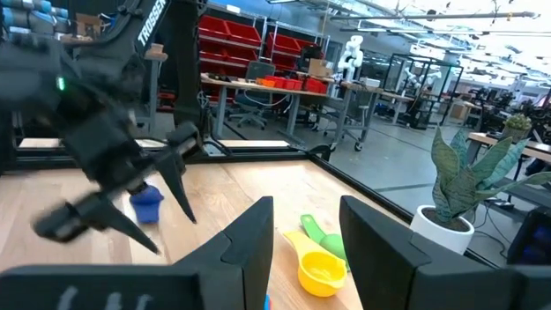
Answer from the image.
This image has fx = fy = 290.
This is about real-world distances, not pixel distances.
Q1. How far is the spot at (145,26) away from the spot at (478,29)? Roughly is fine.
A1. ~618 centimetres

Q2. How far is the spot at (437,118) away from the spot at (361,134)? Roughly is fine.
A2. ~200 centimetres

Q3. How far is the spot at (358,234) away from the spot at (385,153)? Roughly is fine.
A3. ~464 centimetres

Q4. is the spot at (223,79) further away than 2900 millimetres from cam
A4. yes

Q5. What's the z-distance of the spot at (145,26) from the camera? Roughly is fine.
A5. ~40 centimetres

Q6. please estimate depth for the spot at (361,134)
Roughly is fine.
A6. ~455 centimetres

